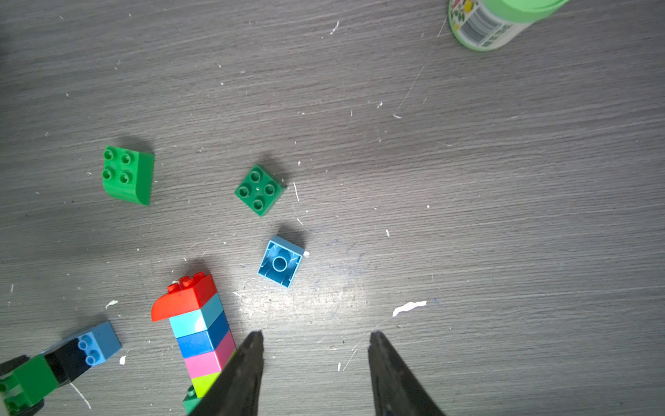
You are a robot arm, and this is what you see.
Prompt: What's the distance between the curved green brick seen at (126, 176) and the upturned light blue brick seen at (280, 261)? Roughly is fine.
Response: 6 in

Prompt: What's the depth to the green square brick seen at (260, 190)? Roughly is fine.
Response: 8 in

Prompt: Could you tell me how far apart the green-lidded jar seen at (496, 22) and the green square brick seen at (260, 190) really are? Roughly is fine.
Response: 8 in

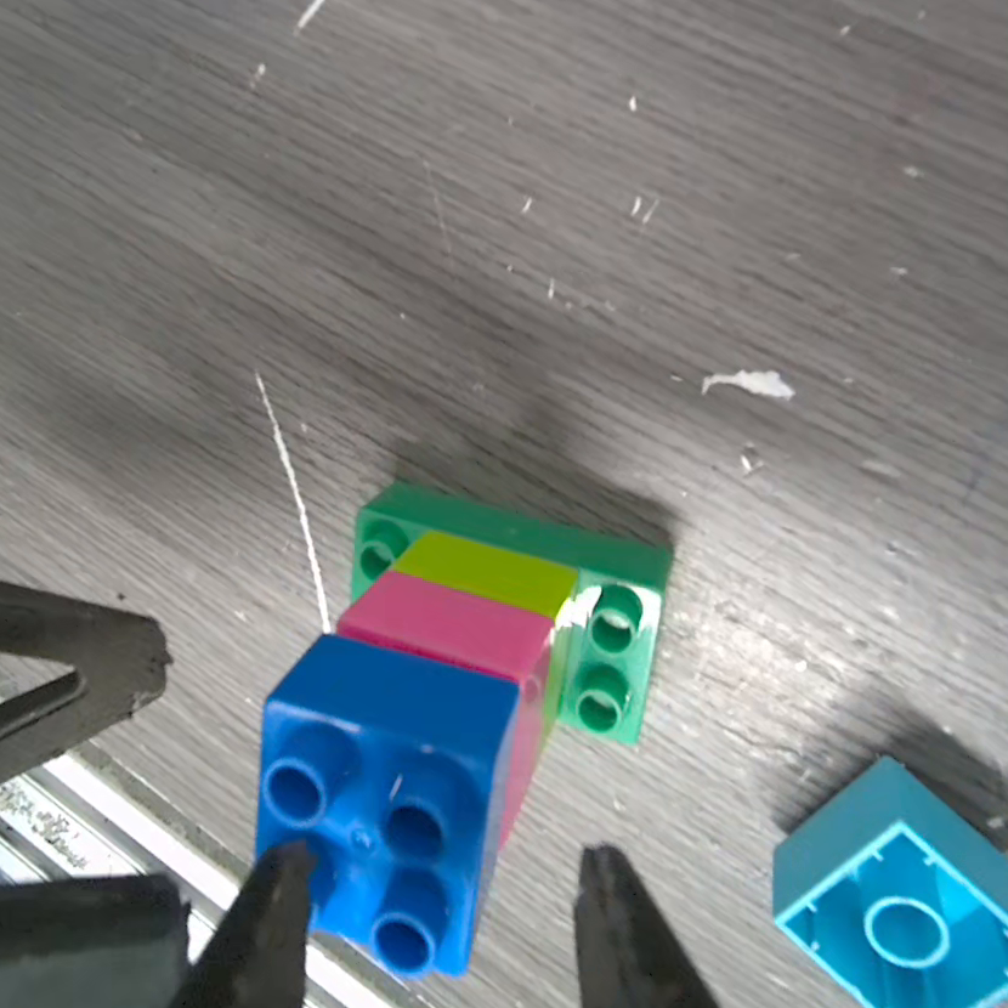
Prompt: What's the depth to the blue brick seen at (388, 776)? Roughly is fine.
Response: 4 in

